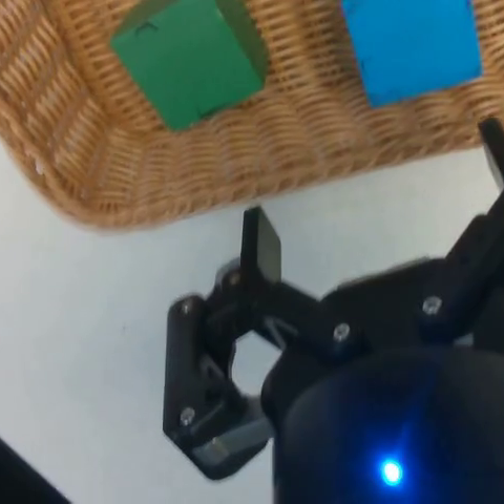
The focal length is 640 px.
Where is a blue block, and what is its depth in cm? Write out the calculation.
Location: (411, 43)
Edges: (355, 54), (476, 31)
Size in the image = sqrt((476 - 355)^2 + (54 - 31)^2) = 123 px
Physical size: about 3.5 cm
Depth = focal length * physical size / size in the image = 640 * 3.5 / 123 = 18.2 cm
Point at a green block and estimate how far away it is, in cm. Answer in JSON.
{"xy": [190, 57], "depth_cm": 27.9}
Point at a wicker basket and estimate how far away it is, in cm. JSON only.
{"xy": [104, 159], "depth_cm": 34.4}
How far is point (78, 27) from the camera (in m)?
0.326
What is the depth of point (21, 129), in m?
0.305
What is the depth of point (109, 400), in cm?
52.6
